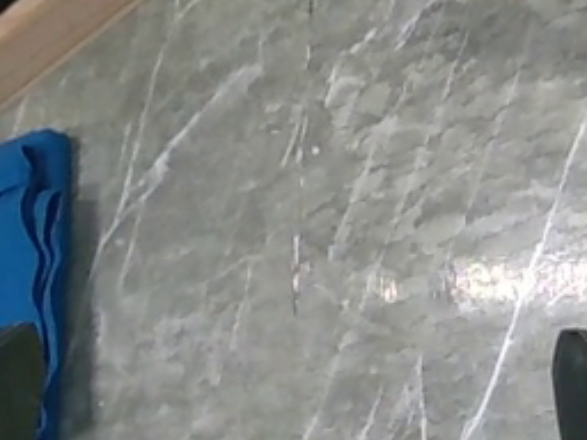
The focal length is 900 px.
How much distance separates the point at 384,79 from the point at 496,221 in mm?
101

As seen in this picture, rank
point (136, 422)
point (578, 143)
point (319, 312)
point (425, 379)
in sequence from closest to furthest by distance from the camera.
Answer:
point (578, 143) < point (425, 379) < point (319, 312) < point (136, 422)

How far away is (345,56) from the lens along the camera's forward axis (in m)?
0.473

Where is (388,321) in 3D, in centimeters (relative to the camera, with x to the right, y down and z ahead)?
(4.5, 4.8, 42.5)

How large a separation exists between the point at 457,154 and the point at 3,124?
39.2 cm

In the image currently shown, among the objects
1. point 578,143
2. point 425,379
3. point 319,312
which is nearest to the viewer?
point 578,143

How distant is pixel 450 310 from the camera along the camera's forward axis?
0.405m

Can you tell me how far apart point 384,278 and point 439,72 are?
0.103m

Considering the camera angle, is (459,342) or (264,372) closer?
(459,342)

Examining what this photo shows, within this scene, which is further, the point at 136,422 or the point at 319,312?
the point at 136,422

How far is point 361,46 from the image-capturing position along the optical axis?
46.7 cm

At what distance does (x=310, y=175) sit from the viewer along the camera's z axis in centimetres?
47.4

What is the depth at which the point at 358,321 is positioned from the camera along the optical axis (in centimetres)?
43.6

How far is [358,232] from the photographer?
44.6 centimetres

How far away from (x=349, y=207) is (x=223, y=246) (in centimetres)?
8.8

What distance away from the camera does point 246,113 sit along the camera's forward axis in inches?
20.24

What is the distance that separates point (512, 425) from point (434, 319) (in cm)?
6.0

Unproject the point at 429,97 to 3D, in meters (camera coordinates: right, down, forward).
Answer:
(0.066, -0.059, 0.434)

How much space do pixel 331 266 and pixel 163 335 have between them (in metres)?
0.126

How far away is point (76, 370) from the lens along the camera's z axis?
0.570 meters

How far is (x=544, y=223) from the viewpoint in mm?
383

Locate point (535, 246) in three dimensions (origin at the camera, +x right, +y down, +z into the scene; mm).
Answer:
(104, 11, 384)

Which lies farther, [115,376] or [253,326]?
[115,376]
